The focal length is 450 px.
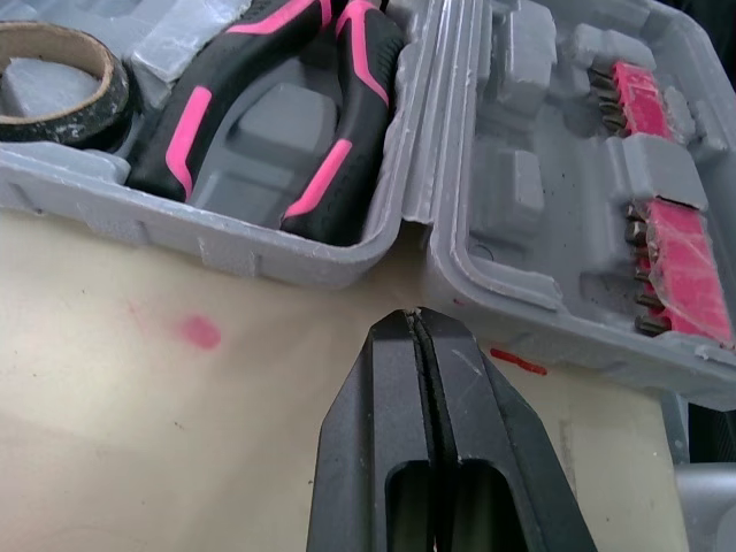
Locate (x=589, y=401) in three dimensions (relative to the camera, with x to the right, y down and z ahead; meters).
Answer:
(0.059, 0.033, 0.120)

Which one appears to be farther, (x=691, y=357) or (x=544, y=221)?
(x=544, y=221)

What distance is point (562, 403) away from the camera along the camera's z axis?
0.387 feet

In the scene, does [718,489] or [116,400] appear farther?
[718,489]

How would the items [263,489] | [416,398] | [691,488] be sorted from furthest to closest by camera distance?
[691,488], [263,489], [416,398]

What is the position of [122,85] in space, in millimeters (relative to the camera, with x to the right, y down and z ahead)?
(-59, -47, 108)

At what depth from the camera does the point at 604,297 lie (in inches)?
4.81

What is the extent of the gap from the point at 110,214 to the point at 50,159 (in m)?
0.016

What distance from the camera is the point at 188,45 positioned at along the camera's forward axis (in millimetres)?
118

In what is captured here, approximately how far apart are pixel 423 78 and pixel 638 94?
3.52 inches

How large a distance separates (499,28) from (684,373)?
0.143m

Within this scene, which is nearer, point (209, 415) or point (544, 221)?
point (209, 415)

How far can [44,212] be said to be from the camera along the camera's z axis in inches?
3.97

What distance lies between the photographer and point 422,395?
0.068 m

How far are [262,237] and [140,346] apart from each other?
0.133 ft

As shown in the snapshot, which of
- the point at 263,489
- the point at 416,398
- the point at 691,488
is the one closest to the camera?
the point at 416,398

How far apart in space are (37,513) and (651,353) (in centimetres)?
12.8

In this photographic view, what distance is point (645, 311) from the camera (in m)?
0.119

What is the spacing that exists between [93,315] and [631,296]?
0.445ft

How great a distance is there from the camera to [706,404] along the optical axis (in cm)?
11.6

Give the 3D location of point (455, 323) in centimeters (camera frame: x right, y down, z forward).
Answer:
(1.7, 0.9, 8.7)

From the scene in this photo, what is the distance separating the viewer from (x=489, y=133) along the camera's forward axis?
0.151 meters

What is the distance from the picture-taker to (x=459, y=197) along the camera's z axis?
108 mm
